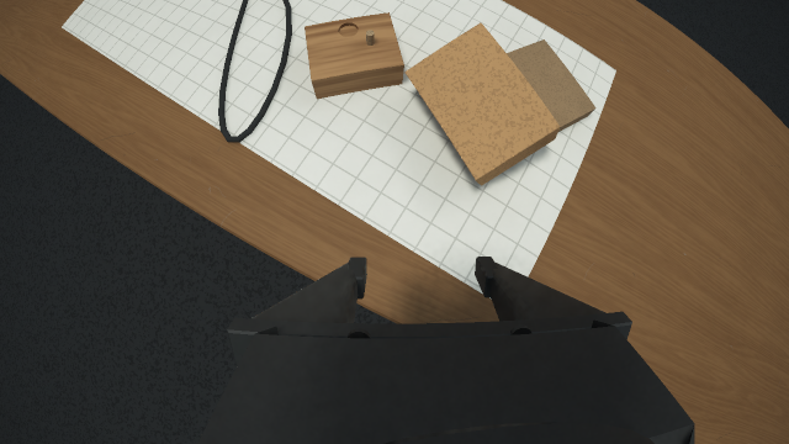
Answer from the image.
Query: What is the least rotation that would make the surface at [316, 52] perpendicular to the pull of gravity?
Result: 0 deg
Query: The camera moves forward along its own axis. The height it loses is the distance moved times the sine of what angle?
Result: 78 deg
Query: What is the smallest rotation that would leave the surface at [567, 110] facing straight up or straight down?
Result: 0 deg
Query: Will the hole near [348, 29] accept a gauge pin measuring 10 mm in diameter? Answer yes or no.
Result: yes
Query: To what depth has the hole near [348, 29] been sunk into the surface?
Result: 4 mm
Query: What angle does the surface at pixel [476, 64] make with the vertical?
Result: 66 deg
